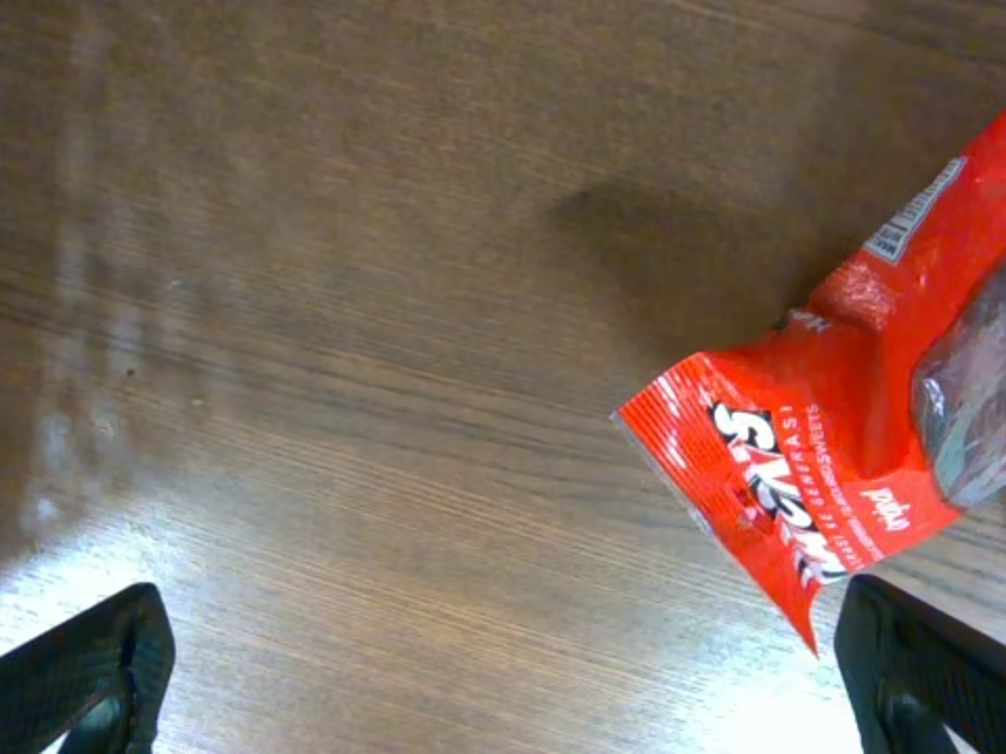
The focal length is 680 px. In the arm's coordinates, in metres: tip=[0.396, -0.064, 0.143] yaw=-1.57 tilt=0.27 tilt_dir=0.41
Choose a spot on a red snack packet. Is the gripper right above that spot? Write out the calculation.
Red snack packet: at (835, 432)
Spot straight below the gripper: (553, 386)
Offset right in the image ~ 0.077 m
Offset up in the image ~ 0.003 m
Image right, in the arm's axes = (cos(yaw), sin(yaw)) = (cos(-1.57), sin(-1.57)) = (0.001, -1.000)
Image up, in the arm's axes = (-sin(yaw), cos(yaw)) = (1.000, 0.001)
Move = offset right * image right + offset up * image up = 0.077 * (0.001, -1.000) + 0.003 * (1.000, 0.001) = (0.003, -0.077) m
Goal = tip + move = (0.396, -0.064) + (0.003, -0.077) = (0.399, -0.141) m
Length of the move = sqrt(0.003**2 + (-0.077)**2) = 0.077 m
Lined up (within 0.02 m)? 0.077 >= 0.02, so no
